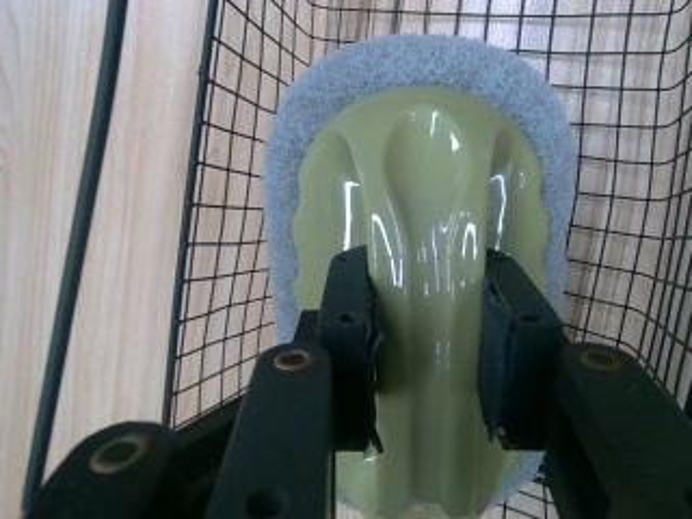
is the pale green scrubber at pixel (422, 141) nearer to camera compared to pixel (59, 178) Yep.
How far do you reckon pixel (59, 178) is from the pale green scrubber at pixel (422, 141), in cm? 27.8 cm.
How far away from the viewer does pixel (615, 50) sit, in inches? 6.8 in.
